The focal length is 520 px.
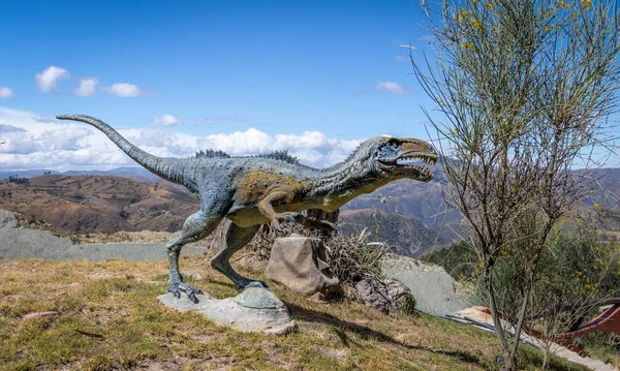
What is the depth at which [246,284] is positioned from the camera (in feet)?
22.6

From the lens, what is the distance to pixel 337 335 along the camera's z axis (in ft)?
20.1

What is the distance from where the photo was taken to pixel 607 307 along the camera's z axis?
11.2 metres

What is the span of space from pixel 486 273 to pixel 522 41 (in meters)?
2.76

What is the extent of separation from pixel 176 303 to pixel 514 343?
4322 mm

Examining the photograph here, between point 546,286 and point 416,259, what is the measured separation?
1100 cm

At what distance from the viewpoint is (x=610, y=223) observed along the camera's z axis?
8.23m

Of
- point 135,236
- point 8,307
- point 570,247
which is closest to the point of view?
point 8,307

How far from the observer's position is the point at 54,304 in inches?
226

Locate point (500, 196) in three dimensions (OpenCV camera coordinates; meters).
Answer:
(2.21, 0.13, 5.97)

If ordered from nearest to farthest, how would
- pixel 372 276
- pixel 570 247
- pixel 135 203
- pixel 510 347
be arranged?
pixel 510 347, pixel 372 276, pixel 570 247, pixel 135 203

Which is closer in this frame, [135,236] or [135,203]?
[135,236]

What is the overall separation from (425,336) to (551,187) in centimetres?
318

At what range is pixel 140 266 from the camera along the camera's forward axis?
29.1 ft

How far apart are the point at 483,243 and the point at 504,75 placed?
1952mm

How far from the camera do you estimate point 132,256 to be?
12.4 metres

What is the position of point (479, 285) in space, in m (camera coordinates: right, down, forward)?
(3.90, 2.30, 11.84)

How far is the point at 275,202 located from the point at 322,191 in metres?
0.56

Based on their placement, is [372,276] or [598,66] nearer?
[598,66]

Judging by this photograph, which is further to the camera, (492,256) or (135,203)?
(135,203)

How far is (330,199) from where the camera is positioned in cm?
585

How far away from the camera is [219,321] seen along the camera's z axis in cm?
585

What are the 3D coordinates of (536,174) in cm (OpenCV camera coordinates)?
(263, -13, 598)
